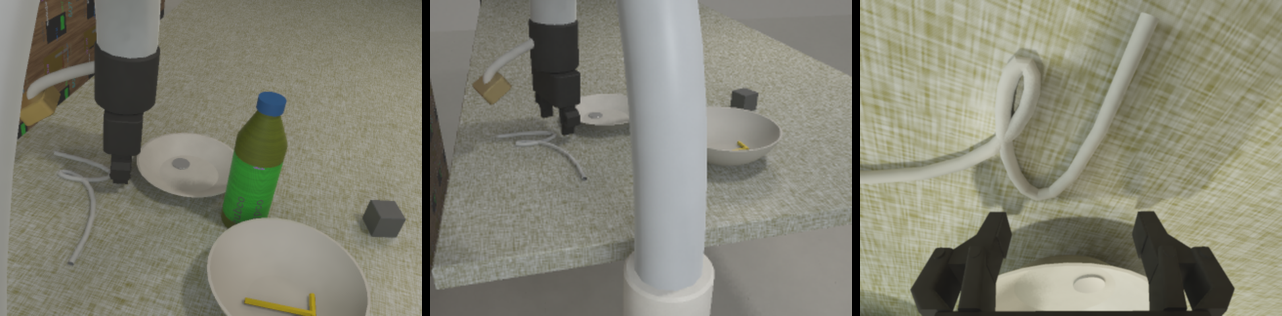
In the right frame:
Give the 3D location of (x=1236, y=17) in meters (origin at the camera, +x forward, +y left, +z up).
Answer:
(0.074, -0.058, 0.049)

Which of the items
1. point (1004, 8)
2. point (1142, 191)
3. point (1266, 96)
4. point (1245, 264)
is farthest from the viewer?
point (1245, 264)

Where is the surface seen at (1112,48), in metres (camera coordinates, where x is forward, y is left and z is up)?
(0.078, -0.015, 0.040)

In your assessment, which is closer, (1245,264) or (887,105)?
(887,105)

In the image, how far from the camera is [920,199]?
0.379 ft

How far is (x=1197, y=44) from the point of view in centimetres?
7.8

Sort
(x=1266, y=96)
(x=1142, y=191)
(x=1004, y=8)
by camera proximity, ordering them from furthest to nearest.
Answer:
1. (x=1142, y=191)
2. (x=1266, y=96)
3. (x=1004, y=8)

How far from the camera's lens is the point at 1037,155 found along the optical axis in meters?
0.103

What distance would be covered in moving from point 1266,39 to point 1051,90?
0.082m

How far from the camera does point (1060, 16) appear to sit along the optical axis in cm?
7.2

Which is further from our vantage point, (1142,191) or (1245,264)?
(1245,264)

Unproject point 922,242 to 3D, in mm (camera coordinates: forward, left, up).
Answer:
(136, 96, -55)

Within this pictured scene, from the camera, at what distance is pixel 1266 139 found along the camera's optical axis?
0.103 m

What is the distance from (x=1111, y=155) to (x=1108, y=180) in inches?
0.65

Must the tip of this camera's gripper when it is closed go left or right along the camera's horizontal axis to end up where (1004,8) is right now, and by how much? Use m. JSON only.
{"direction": "left", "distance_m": 0.022}

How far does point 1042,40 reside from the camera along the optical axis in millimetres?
75

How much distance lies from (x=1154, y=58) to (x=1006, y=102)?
0.193 ft

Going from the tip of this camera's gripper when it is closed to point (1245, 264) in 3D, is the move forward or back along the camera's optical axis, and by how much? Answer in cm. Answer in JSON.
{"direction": "forward", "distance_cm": 5.4}

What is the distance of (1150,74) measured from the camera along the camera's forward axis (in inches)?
3.28

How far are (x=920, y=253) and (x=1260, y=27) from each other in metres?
0.214

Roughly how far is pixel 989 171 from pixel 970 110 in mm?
32

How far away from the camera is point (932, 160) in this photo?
0.333 ft

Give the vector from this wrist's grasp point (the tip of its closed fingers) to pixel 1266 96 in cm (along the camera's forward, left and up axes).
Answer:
(-2.4, -8.3, 6.2)

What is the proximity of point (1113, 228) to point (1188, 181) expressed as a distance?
5.3cm

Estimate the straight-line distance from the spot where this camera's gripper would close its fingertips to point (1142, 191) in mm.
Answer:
43

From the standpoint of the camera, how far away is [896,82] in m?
0.081
